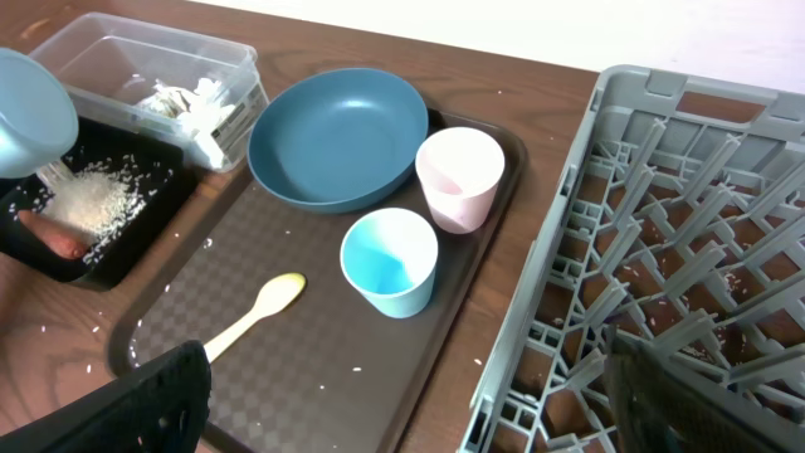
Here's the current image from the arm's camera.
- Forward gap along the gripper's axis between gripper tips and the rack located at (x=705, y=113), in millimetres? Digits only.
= 305
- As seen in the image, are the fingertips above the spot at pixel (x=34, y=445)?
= yes
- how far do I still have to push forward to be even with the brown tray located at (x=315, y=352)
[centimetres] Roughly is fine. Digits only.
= 21
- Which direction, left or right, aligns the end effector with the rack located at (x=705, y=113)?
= right
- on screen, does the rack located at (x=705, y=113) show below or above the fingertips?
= above
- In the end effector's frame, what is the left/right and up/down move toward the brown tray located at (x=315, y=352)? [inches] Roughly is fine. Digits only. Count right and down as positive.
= (-3, 7)
